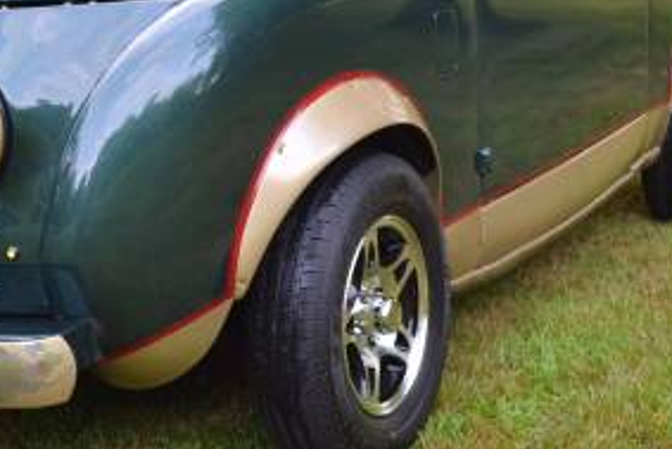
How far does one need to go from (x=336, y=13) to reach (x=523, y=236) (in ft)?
4.11

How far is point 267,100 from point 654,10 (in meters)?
2.36

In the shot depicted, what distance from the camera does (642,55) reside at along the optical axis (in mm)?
4768

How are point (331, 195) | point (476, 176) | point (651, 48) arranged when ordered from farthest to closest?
1. point (651, 48)
2. point (476, 176)
3. point (331, 195)

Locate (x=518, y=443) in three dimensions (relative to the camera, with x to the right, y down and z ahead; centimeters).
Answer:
(42, 51, 339)

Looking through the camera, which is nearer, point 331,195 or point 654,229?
point 331,195

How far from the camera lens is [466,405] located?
3.64 meters

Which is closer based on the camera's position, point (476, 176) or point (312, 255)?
point (312, 255)

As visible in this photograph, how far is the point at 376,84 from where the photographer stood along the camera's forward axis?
3.20 m

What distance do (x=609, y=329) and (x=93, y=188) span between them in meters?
2.05

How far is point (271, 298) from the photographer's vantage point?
2.99m

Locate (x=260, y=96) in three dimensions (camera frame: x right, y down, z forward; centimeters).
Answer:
(-15, -26, 286)

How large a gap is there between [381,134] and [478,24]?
529mm

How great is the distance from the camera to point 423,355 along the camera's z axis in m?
3.41

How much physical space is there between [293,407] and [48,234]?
697 mm

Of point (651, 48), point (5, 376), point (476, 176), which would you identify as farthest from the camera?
point (651, 48)

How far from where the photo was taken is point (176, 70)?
2.68 metres

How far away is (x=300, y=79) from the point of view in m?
2.98

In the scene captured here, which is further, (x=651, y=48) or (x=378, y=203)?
(x=651, y=48)

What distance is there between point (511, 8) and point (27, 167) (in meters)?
1.65

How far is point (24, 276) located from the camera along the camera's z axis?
2.65 m

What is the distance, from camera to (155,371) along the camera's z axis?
287 centimetres

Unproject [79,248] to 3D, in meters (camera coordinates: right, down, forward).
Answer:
(-0.48, 0.04, 2.62)
